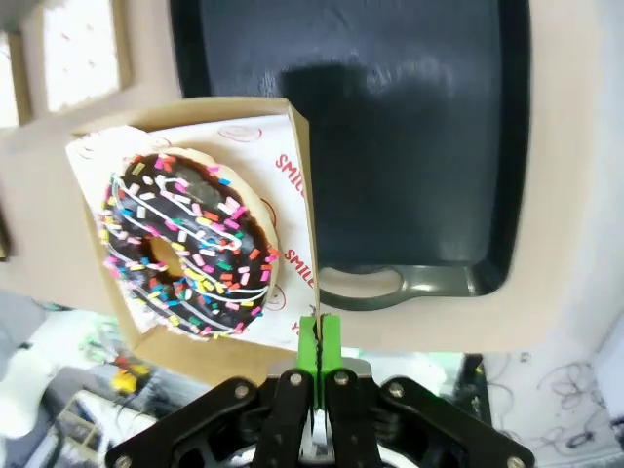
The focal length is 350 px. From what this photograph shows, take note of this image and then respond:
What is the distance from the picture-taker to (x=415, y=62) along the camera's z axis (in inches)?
9.63

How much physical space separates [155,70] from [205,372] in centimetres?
27.8

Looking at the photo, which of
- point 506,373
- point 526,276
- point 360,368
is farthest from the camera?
point 506,373

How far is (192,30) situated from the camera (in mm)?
257

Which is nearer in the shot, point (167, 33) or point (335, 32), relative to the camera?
point (335, 32)

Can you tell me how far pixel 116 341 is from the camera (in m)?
0.77

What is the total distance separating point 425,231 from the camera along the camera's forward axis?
31.4 centimetres

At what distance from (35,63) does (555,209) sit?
614 mm

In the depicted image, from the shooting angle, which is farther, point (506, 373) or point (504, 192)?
point (506, 373)

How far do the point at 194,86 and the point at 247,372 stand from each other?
238 millimetres

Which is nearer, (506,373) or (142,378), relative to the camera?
(142,378)

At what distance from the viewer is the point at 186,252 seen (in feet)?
0.45

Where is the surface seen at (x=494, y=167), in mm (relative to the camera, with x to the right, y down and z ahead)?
(151, -64, 271)

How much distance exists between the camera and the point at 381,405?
96 millimetres

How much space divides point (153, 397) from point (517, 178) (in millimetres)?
958

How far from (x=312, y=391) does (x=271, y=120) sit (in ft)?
0.31

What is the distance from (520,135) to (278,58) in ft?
0.67

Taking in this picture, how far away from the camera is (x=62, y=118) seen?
33.6 cm

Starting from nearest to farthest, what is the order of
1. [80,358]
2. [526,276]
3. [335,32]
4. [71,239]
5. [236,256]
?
[236,256]
[335,32]
[526,276]
[71,239]
[80,358]

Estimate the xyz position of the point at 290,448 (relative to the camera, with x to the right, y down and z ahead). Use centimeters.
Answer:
(-0.6, 4.9, 7.4)

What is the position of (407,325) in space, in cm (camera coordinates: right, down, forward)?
(10.0, 9.2, 37.8)

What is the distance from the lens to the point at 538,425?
167.6cm

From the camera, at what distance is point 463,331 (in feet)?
1.20
